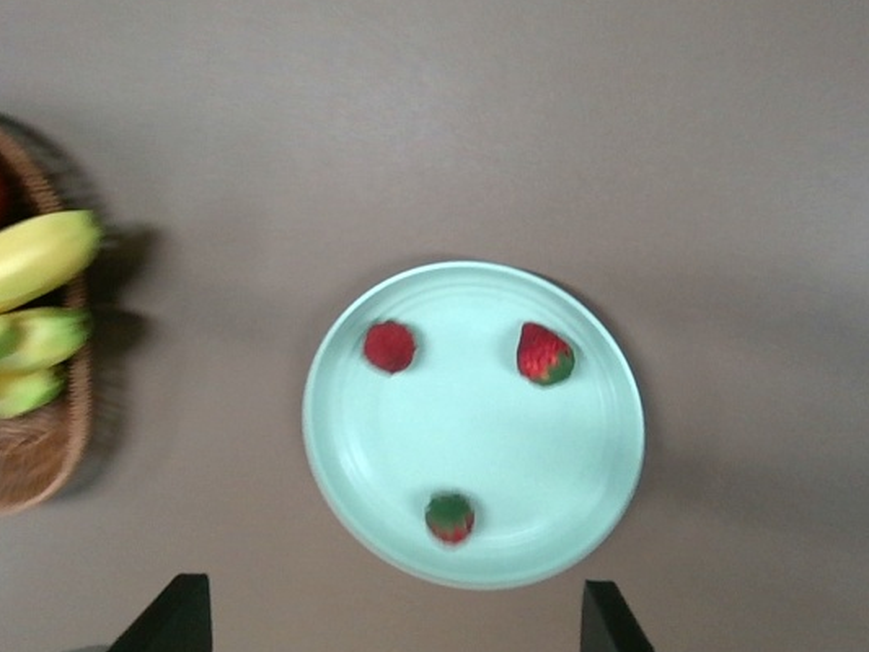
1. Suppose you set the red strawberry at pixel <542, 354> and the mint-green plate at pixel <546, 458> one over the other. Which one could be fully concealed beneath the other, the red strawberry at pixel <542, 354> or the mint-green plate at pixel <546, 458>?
The red strawberry
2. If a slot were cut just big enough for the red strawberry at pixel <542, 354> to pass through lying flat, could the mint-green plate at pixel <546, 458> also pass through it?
No
